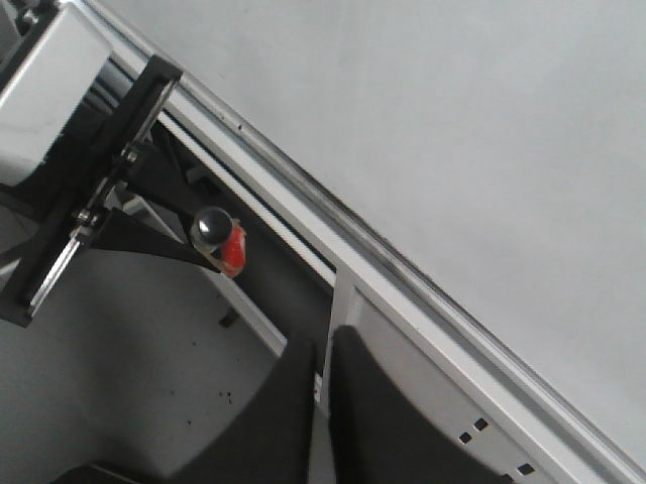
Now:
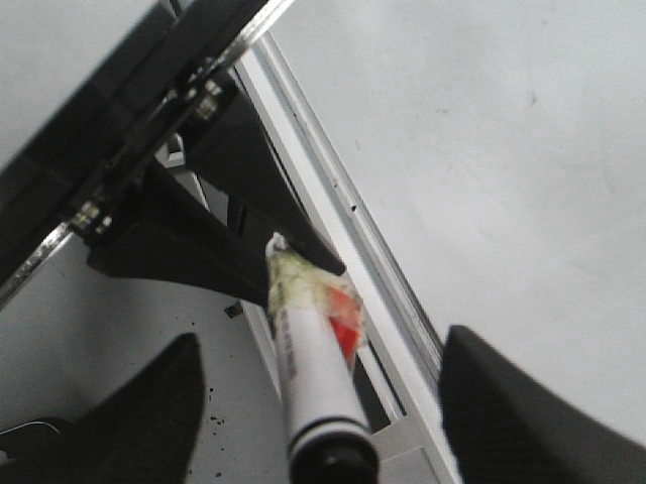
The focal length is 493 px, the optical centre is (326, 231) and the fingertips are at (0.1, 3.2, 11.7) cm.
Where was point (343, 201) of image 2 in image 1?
[231, 126]
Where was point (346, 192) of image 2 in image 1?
[231, 117]
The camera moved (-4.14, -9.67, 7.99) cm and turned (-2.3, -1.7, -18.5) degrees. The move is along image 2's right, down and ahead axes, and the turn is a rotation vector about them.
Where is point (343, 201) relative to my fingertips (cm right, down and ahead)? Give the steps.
Match in image 1: (231, 126)
Lens distortion: small
With the camera's turn undone = (231, 126) rotated by (2.3, 1.7, 18.5) degrees = (286, 83)
Disparity in y = 83 − 201 = -118 px
Pixels from centre = 83 − 231 = -148 px
Depth = (focal length × move down − pixels from centre × move ahead) ÷ disparity = (493 × (-9.67) − (-148) × 7.99) ÷ (-118) = (-4767.31 − (-1182.52)) ÷ (-118) = -3584.79 ÷ (-118) = 30.4 cm
Right of the camera = (x − centre x) × depth ÷ focal length = (343 − 326) × 30.4 ÷ 493 = 1.0 cm
Down from the camera = (y − centre y) × depth ÷ focal length = (201 − 231) × 30.4 ÷ 493 = -1.8 cm
Offset = (right, down, depth) − fingertips = (1.0, -1.8, 30.4) − (0.1, 3.2, 11.7) = (0.9, -5.0, 18.7) cm
Between the fingers? no
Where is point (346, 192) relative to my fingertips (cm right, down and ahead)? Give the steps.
Match in image 1: (231, 117)
Lens distortion: small
With the camera's turn undone = (231, 117) rotated by (2.3, 1.7, 18.5) degrees = (289, 75)
Disparity in y = 75 − 192 = -117 px
Pixels from centre = 75 − 231 = -156 px
Depth = (focal length × move down − pixels from centre × move ahead) ÷ disparity = (493 × (-9.67) − (-156) × 7.99) ÷ (-117) = (-4767.31 − (-1246.44)) ÷ (-117) = -3520.87 ÷ (-117) = 30.1 cm
Right of the camera = (x − centre x) × depth ÷ focal length = (346 − 326) × 30.1 ÷ 493 = 1.2 cm
Down from the camera = (y − centre y) × depth ÷ focal length = (192 − 231) × 30.1 ÷ 493 = -2.4 cm
Offset = (right, down, depth) − fingertips = (1.2, -2.4, 30.1) − (0.1, 3.2, 11.7) = (1.1, -5.6, 18.4) cm
Between the fingers? no
